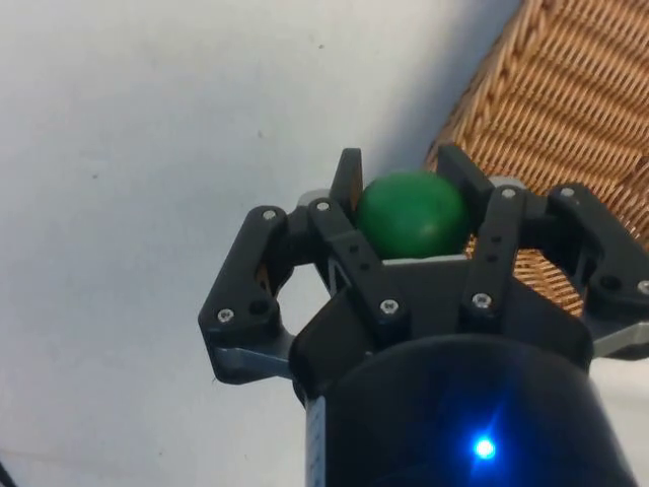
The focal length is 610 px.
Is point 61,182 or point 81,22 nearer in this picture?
point 81,22

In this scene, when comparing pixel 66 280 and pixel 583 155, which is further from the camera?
pixel 66 280

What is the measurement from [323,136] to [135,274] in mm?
183

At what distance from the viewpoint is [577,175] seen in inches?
16.67

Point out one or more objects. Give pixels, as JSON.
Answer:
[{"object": "ball", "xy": [413, 215]}]

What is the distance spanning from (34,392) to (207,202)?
263 mm

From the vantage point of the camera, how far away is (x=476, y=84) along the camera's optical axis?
35.3 cm

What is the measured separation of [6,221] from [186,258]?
4.88 inches

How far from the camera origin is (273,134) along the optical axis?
404 mm

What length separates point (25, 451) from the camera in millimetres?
605

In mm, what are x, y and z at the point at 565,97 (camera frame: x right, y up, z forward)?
(149, 97, 387)

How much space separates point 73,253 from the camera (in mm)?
455

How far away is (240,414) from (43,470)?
21.6cm

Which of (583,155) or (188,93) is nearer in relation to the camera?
(188,93)

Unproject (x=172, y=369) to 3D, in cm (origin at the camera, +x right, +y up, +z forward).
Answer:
(-13.5, -10.1, 54.4)

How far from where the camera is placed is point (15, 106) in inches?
15.01

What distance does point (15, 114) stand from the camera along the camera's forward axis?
385mm

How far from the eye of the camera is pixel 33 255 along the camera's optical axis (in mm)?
454
